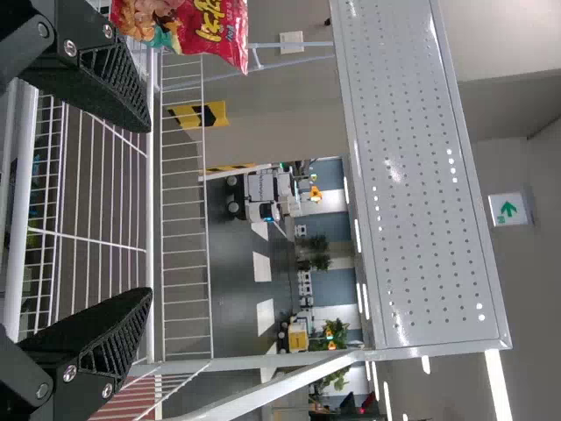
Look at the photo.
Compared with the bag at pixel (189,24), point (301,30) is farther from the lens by 120 cm.
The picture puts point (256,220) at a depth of 465 cm.
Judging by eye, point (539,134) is 222 cm from the camera.
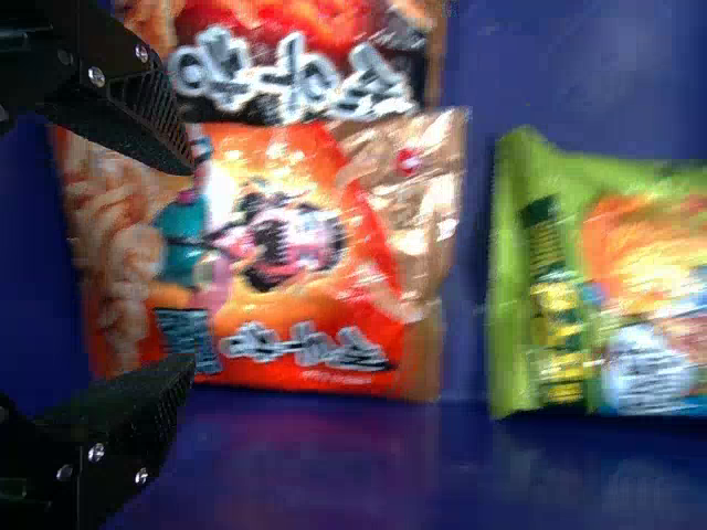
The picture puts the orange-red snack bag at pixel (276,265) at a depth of 23 cm.
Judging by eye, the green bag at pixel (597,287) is 22 cm from the camera.
